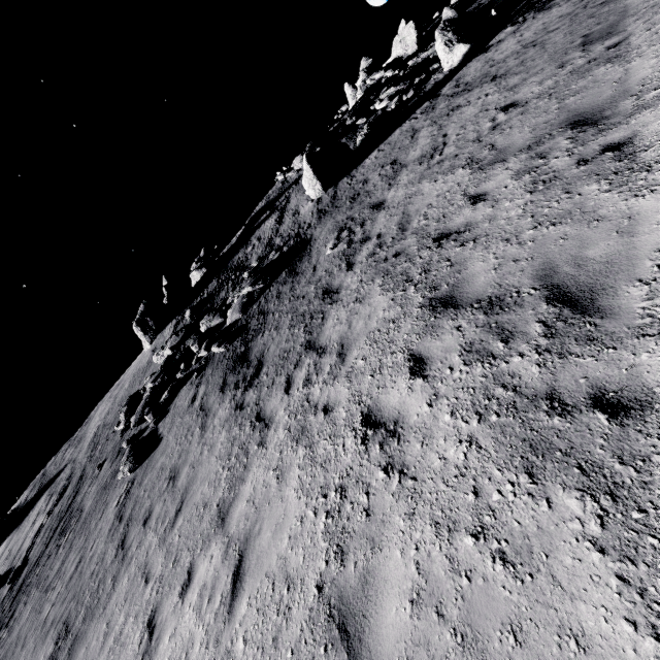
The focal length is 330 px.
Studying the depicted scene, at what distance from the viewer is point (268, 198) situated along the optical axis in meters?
23.9

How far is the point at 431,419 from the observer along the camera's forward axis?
3.88m

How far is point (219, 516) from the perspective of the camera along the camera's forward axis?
6668 millimetres

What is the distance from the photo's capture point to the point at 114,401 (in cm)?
2062

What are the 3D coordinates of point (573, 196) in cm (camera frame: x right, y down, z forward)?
(337, -184, 456)

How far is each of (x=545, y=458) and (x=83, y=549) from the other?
14653 millimetres

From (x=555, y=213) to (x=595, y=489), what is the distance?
378 cm

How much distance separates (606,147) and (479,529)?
17.8 feet

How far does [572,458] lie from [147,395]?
16.9 metres

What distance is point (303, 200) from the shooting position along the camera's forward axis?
18.6 m

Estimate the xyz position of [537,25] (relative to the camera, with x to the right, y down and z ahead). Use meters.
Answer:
(7.53, -11.05, 11.96)

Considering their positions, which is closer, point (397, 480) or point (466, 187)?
point (397, 480)

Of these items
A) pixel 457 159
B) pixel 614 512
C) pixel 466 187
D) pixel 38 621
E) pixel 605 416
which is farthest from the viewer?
pixel 38 621

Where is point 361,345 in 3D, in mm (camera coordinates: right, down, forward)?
(607, 308, 6363)

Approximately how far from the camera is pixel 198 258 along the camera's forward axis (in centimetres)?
2939

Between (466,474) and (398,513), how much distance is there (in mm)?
857

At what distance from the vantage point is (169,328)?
21.4 meters

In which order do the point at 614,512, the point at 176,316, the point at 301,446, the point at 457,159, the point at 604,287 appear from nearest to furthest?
the point at 614,512, the point at 604,287, the point at 301,446, the point at 457,159, the point at 176,316

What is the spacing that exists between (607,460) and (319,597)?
10.2ft

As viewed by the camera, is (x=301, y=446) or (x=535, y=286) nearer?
(x=535, y=286)

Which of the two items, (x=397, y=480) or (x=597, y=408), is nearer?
(x=597, y=408)

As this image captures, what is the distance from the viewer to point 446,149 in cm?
1016

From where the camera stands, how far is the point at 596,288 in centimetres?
338
